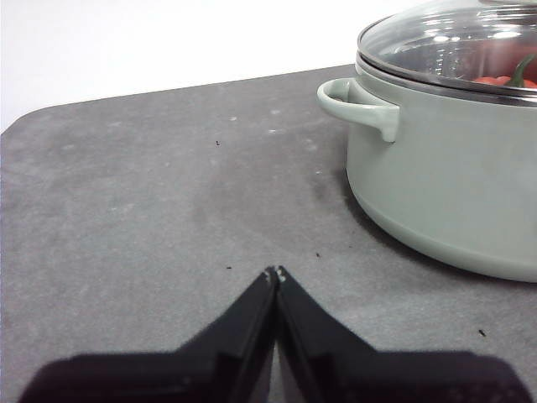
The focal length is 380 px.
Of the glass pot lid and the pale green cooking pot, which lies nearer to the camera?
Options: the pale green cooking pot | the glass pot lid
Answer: the pale green cooking pot
